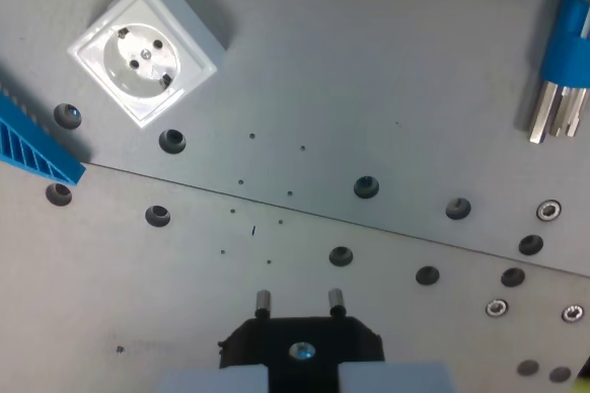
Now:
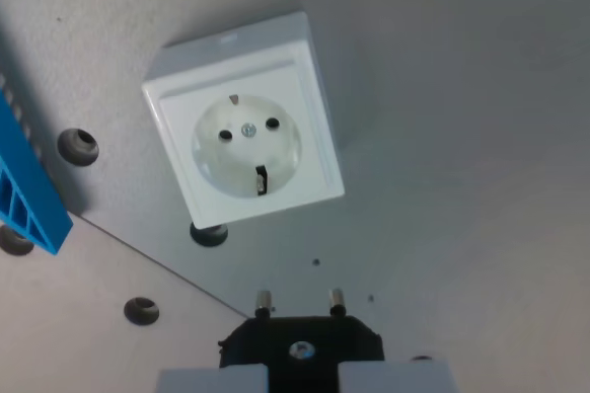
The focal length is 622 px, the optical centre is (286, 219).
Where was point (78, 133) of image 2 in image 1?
[67, 108]
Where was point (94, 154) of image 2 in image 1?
[80, 118]
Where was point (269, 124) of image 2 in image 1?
[156, 45]
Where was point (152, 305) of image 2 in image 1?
[164, 212]
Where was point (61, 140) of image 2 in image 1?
[56, 116]
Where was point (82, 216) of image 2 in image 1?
[90, 162]
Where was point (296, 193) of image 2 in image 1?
[185, 80]
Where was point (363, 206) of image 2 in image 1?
[262, 82]
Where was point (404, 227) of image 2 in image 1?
[297, 86]
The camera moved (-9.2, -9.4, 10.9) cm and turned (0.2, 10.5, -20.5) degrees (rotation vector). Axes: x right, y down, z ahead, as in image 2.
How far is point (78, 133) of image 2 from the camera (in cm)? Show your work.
Same point in image 1: (67, 108)
Lens distortion: small
Without the rotation = (67, 108) rotated by (-0.2, -10.5, 20.5) degrees = (-10, 5)
Parallax in y = 5 - 133 = -128 px
Pixels from centre = 5 - 219 = -214 px
Depth = (focal length × move down - pixels from centre × move ahead) / parallax = (622 × (-9.4) - (-214) × 10.9) / (-128) = (-5846.8 - (-2332.6)) / (-128) = -3514.2 / (-128) = 27.5 cm
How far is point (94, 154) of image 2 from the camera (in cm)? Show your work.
Same point in image 1: (80, 118)
Lens distortion: small
Without the rotation = (80, 118) rotated by (-0.2, -10.5, 20.5) degrees = (0, 21)
Parallax in y = 21 - 154 = -133 px
Pixels from centre = 21 - 219 = -198 px
Depth = (focal length × move down - pixels from centre × move ahead) / parallax = (622 × (-9.4) - (-198) × 10.9) / (-133) = (-5846.8 - (-2158.2)) / (-133) = -3688.6 / (-133) = 27.7 cm
